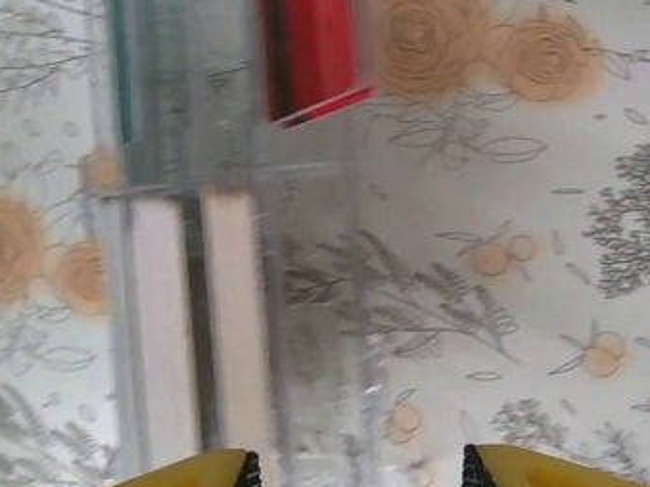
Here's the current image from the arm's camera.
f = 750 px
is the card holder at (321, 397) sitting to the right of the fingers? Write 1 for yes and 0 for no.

0

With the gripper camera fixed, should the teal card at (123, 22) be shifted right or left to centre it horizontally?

Right.

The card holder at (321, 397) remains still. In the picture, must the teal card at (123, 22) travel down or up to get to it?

Down.

